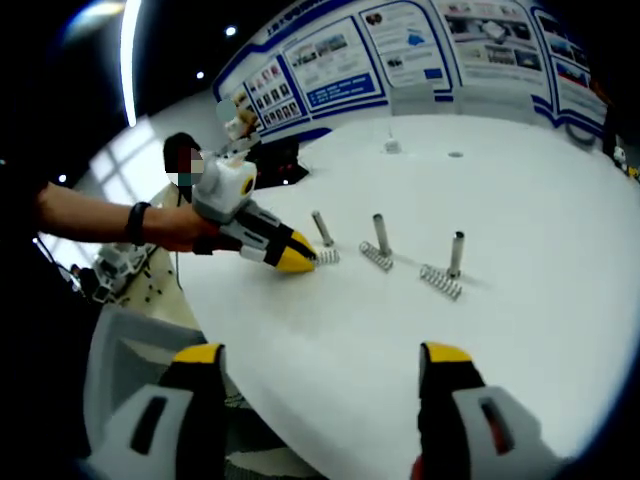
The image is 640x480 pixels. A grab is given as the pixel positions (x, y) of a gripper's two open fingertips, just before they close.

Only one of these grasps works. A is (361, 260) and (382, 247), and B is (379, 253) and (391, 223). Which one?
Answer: B

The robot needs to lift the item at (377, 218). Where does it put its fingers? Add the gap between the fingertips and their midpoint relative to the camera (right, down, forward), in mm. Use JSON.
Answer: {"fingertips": [[371, 241], [391, 231]], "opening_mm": 28, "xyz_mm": [70, -13, 247]}

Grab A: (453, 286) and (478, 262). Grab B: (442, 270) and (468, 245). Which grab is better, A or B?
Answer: B

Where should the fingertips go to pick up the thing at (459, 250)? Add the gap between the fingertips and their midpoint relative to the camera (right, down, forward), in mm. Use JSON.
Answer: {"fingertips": [[446, 265], [464, 248]], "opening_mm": 33, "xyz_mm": [136, 10, 185]}

